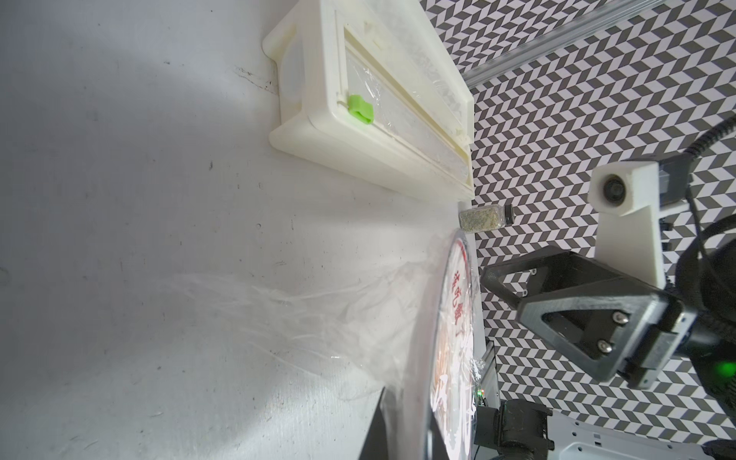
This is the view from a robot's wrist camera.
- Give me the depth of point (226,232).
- around 18.8 centimeters
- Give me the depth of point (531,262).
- around 22.0 centimeters
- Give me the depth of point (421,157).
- around 28.2 centimeters
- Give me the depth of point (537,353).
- around 72.2 centimeters
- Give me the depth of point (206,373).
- around 16.6 centimeters
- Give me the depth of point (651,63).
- around 56.6 centimeters
